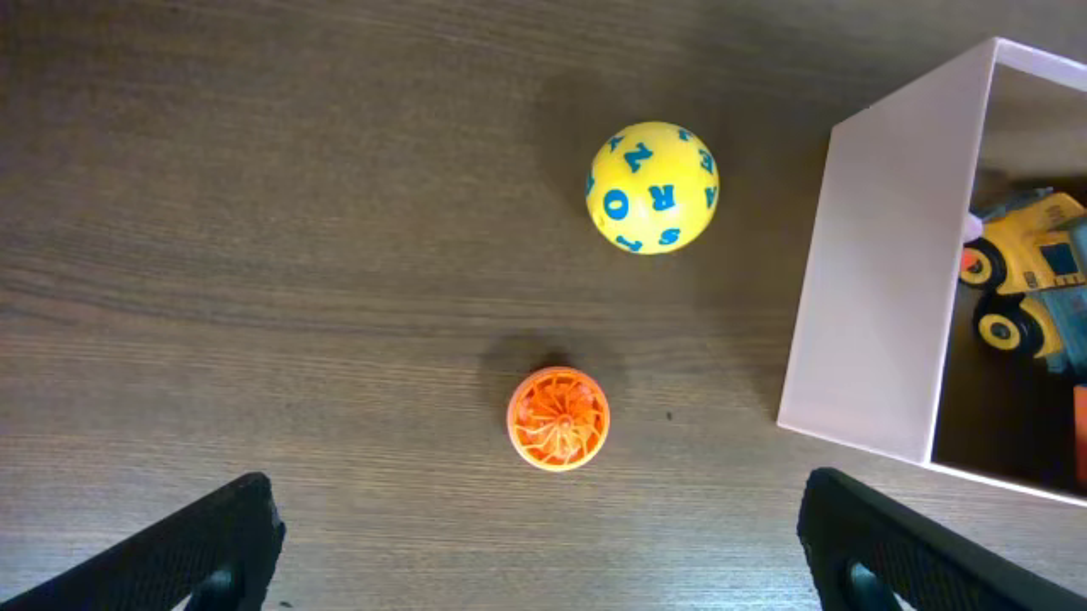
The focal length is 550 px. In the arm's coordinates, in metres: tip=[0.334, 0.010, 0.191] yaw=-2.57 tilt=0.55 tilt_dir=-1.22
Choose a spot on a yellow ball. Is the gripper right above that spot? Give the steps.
Yellow ball: at (651, 189)
Spot straight below the gripper: (491, 400)
Gap right in the picture ≈ 0.069 m
Gap up in the picture ≈ 0.100 m
Picture right, in the arm's axes = (cos(yaw), sin(yaw)) = (cos(-2.57), sin(-2.57)) = (-0.841, -0.541)
Picture up, in the arm's axes = (-sin(yaw), cos(yaw)) = (0.541, -0.841)
Move = gap right × picture right + gap up × picture up = 0.069 × (-0.841, -0.541) + 0.100 × (0.541, -0.841) = (-0.004, -0.121) m
Goal = tip + move = (0.334, 0.010) + (-0.004, -0.121) = (0.330, -0.111) m
Length of the move = √((-0.004)² + (-0.121)²) = 0.121 m
Lined up (within 0.02 m)? 0.121 ≥ 0.02, so no
